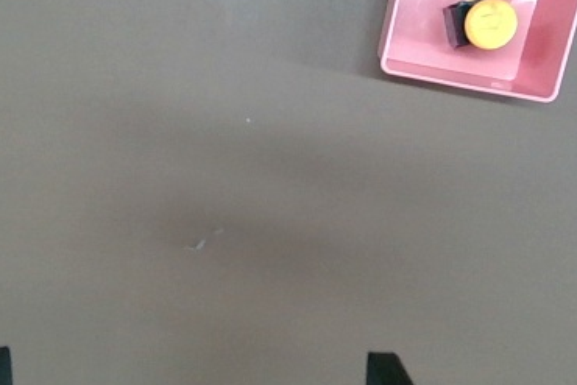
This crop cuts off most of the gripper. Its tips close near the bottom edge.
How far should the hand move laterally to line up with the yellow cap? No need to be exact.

213mm right

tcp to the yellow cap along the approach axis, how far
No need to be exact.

Around 316mm

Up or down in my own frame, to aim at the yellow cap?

Up

